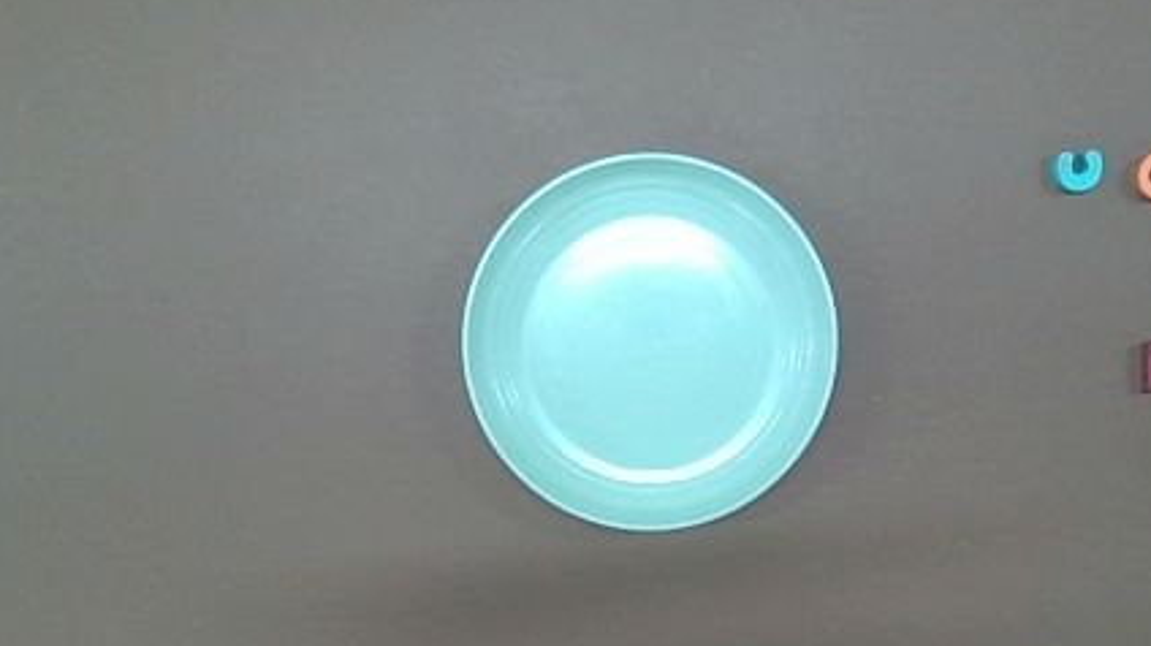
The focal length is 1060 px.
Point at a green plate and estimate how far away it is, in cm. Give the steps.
Location: (652, 340)
Opposite edges: (462, 343), (837, 343)
Size in the image = 837 - 462 = 375 px
True size: about 19.8 cm
Depth = focal length * true size / size in the image = 1060 * 19.8 / 375 = 56.0 cm
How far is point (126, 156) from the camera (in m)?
0.560
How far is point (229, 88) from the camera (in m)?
0.555
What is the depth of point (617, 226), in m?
0.561
